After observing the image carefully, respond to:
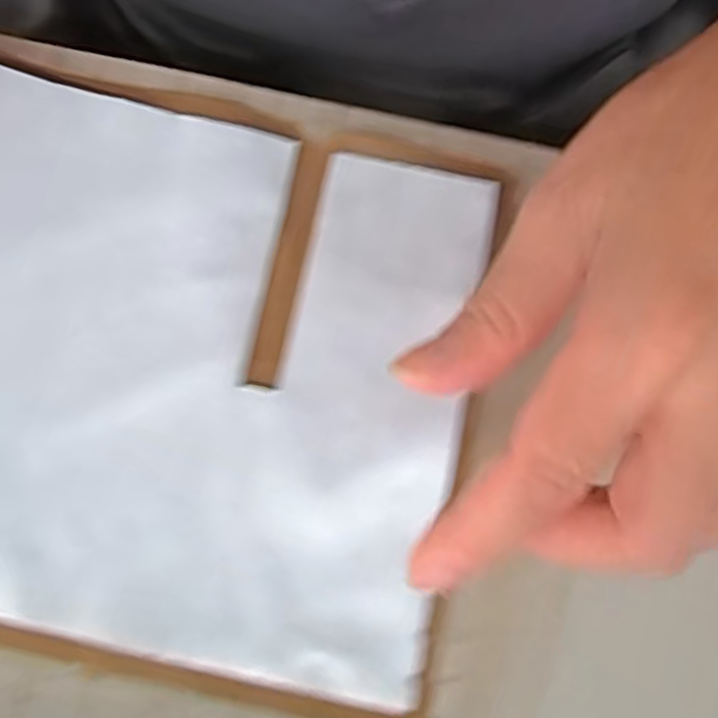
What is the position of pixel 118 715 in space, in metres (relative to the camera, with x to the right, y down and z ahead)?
(-0.074, 0.106, 0.237)

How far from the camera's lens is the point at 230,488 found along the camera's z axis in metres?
0.250

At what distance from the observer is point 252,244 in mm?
263

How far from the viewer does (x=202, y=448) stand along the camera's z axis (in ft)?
0.825

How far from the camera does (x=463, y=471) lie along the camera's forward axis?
10.21 inches

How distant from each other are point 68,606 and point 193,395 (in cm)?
7.5

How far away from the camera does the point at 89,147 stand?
0.834 ft

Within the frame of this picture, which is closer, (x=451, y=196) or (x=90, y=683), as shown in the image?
(x=90, y=683)

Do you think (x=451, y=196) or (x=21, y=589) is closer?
(x=21, y=589)

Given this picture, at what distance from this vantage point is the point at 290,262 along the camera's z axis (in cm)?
26.5

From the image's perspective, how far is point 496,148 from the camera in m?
0.281

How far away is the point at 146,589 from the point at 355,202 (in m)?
0.148

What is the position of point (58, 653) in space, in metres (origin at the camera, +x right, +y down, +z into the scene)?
(-0.094, 0.090, 0.238)

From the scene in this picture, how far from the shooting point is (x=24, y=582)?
237 millimetres

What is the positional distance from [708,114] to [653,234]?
3.1cm

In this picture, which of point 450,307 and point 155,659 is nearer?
point 155,659

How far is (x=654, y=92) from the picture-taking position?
0.601ft

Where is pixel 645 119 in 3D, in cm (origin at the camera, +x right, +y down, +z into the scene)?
(6.9, -5.8, 18.2)

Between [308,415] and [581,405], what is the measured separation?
108 mm

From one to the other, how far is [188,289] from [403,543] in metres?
0.111
